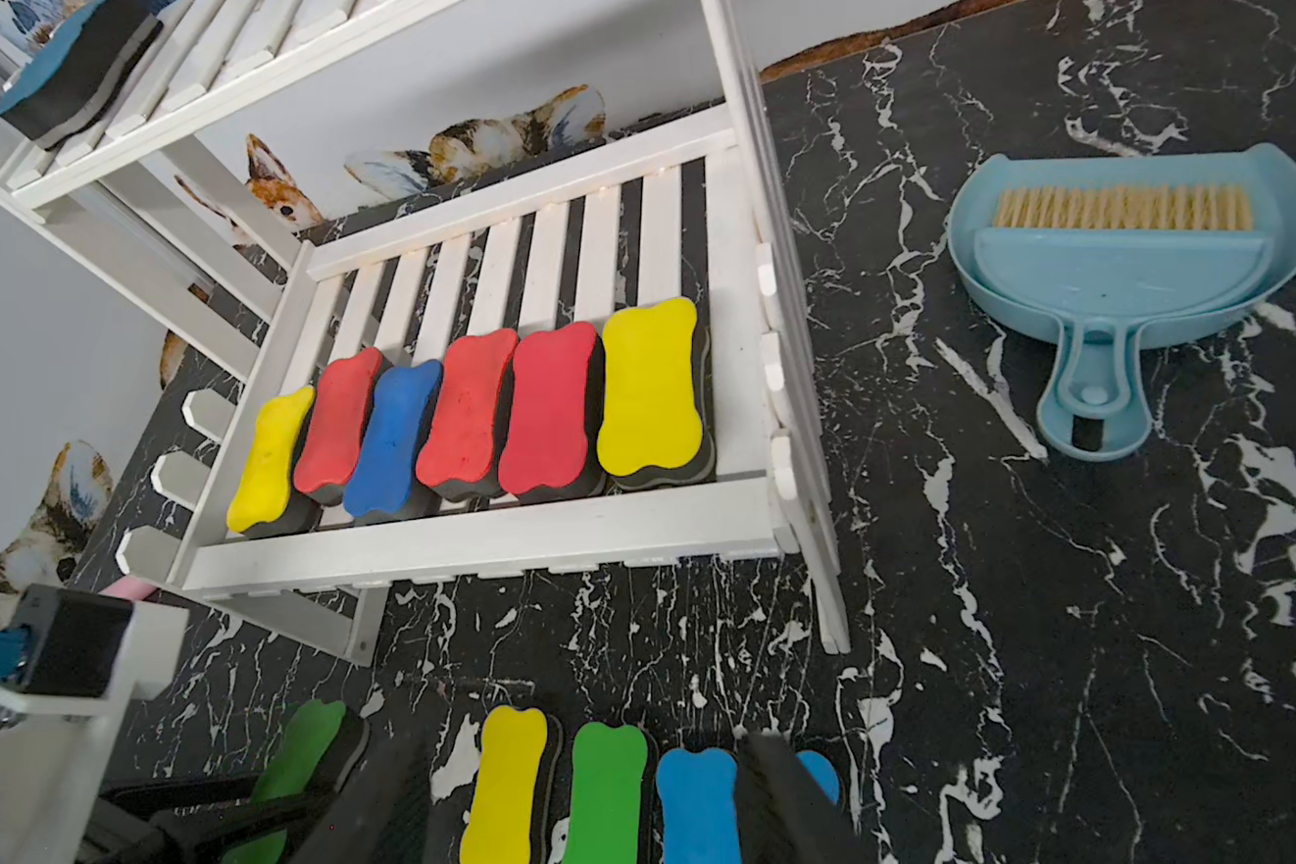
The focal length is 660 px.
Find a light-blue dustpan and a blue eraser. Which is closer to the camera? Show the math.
Light-blue dustpan: at (1112, 293), depth ≈ 31.7 cm
Blue eraser: at (386, 493), depth ≈ 27.1 cm
Compare the depths: 27.1 < 31.7
Closer to the camera: blue eraser
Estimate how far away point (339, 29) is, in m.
0.206
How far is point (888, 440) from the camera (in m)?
0.350
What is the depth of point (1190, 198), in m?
0.336
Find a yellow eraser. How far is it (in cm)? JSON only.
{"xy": [497, 840], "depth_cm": 31.4}
